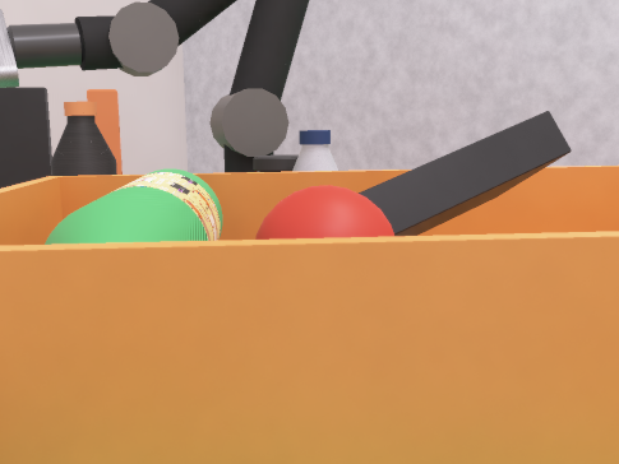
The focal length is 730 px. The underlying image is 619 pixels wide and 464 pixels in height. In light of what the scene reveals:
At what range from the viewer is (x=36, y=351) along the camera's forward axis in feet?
0.911

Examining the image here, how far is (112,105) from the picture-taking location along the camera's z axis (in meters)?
1.511

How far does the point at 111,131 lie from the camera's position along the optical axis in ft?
4.979

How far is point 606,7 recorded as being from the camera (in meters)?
2.553

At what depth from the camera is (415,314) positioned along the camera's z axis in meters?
0.284

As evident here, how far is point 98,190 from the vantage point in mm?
653

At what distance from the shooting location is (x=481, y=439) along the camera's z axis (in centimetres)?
29.4

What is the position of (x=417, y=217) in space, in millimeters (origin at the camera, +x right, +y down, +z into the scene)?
(66, -9, 444)

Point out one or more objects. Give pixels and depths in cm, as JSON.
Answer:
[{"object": "box", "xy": [469, 176], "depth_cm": 46.4}]

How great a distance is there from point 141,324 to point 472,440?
139mm

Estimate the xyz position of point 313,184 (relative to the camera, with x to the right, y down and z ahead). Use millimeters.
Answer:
(3, -43, 663)

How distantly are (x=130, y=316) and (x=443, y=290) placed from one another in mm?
120

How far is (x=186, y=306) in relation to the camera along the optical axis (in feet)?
0.914
